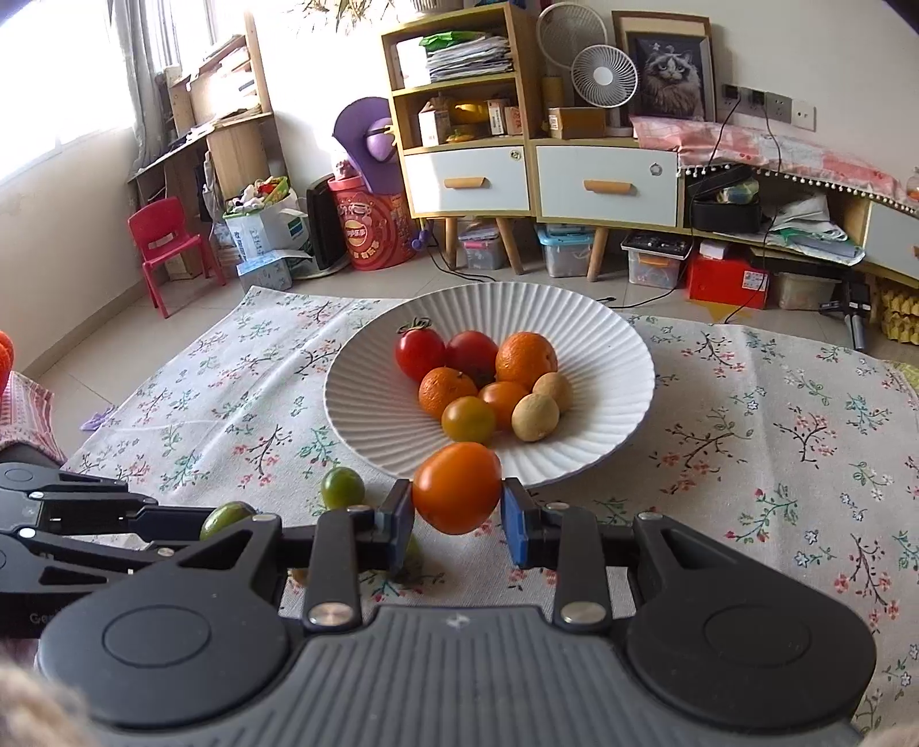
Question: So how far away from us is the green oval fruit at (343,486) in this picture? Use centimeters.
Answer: It's about 23.1 centimeters away.

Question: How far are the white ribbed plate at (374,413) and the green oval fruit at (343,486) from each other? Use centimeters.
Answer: Around 5.3 centimeters.

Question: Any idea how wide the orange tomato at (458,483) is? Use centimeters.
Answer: 3.3 centimeters, roughly.

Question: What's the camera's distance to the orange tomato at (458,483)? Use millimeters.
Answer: 137 millimeters, roughly.

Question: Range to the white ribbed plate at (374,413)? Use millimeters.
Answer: Roughly 263 millimeters.

